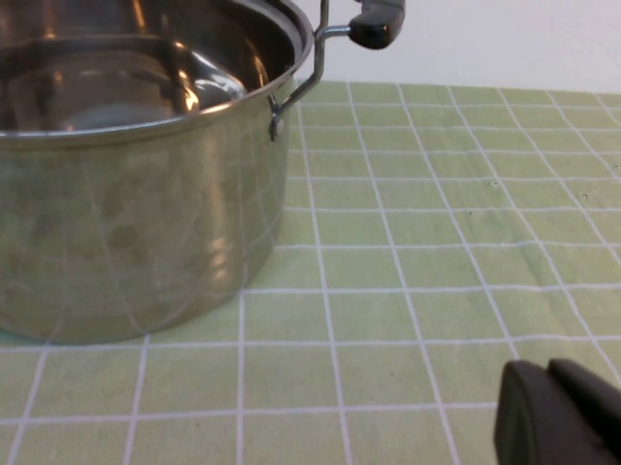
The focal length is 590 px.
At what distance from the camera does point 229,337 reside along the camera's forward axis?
0.31 meters

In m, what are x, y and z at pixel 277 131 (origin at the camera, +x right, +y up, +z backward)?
(-0.016, 0.056, -0.289)

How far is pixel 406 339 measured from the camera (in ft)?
1.06

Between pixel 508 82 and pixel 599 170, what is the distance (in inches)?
5.47

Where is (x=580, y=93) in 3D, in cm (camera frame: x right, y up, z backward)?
(26.6, 14.9, -58.2)

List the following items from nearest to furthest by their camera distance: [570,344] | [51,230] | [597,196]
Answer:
1. [51,230]
2. [570,344]
3. [597,196]

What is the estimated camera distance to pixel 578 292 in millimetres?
366

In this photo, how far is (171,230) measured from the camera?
0.27 m

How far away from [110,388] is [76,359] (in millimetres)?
26

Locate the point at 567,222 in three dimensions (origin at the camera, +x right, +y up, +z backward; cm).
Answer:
(18.3, 1.6, -42.0)

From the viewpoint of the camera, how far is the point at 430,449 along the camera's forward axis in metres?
0.27

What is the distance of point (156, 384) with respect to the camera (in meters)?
0.29

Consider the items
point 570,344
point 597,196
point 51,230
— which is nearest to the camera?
point 51,230

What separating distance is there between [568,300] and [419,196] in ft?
0.41

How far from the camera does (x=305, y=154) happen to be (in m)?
0.46

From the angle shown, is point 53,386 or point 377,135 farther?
point 377,135

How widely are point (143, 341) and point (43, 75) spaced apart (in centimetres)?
20.3

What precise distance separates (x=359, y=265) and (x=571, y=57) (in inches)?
13.53

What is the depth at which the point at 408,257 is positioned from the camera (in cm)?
37.6

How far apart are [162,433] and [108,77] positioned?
256mm

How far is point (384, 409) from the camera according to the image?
288 millimetres

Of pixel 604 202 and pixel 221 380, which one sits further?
pixel 604 202

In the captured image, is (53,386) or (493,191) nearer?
(53,386)
